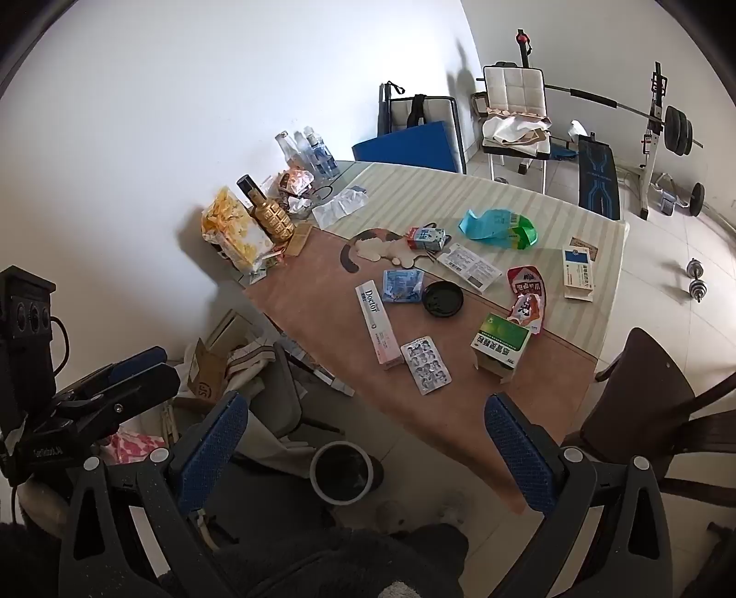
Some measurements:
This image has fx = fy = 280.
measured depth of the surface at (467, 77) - 156.4 cm.
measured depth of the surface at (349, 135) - 117.5 cm.
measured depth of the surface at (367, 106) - 115.1 cm.
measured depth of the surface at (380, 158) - 122.9 cm.
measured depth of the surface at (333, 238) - 84.8 cm.
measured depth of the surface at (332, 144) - 113.4 cm.
